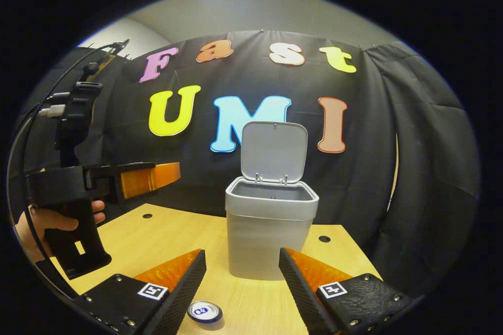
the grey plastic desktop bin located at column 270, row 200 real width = 18 centimeters
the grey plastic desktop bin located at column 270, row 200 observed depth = 27 centimeters
